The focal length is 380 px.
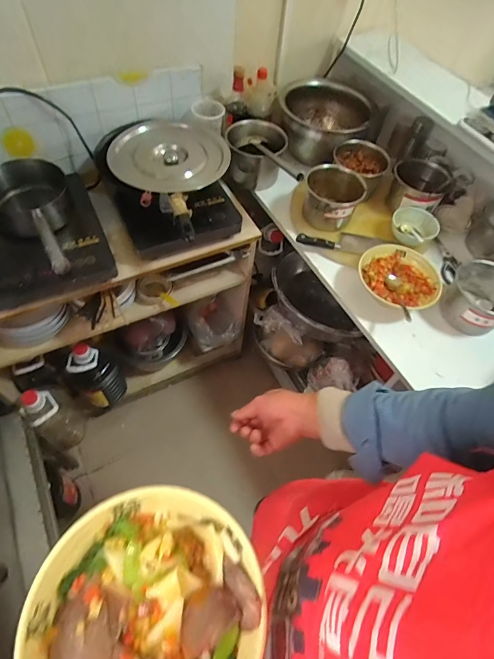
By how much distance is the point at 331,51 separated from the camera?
1076 mm

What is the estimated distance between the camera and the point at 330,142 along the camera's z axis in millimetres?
1032

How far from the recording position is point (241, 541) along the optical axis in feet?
1.19

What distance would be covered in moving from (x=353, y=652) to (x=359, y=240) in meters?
0.88

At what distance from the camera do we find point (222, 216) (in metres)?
0.94

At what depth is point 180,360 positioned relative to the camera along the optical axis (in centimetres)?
144.3

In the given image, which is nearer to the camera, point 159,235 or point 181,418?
point 159,235

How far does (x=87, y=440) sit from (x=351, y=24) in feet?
4.88

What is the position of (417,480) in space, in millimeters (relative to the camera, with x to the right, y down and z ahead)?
(149, 132, 330)

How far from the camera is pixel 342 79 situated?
3.675 feet

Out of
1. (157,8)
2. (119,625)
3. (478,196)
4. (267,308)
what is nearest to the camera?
(119,625)

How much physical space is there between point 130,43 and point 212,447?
4.322ft

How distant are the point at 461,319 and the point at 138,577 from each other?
80.5cm

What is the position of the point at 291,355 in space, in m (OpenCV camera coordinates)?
(0.139, 0.082, 1.188)

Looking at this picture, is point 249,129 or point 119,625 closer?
point 119,625

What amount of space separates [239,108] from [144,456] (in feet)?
3.91

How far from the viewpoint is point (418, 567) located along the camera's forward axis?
0.25 metres

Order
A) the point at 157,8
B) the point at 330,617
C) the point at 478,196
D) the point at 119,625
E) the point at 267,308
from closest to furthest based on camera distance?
the point at 330,617 → the point at 119,625 → the point at 157,8 → the point at 478,196 → the point at 267,308

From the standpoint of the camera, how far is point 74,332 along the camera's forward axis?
3.286ft

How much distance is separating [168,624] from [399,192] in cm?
102.8

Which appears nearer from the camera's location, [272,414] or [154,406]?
[272,414]

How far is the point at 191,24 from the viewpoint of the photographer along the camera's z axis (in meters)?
0.89

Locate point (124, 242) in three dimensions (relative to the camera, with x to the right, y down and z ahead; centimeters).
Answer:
(-31.0, -22.0, 95.9)
